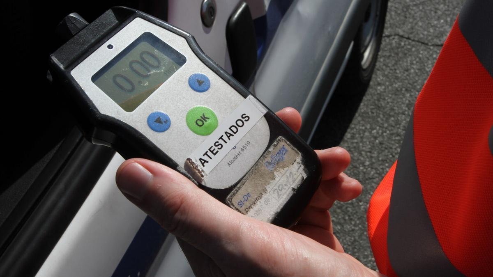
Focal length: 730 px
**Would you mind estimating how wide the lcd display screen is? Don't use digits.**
four centimetres

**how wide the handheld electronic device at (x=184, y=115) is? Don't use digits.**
five centimetres

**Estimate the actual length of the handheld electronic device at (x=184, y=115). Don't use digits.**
thirteen centimetres

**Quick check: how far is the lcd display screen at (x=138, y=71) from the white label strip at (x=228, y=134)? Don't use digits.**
five centimetres

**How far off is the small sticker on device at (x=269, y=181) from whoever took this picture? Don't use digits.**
thirty-four centimetres

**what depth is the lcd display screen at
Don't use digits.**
thirty-four centimetres

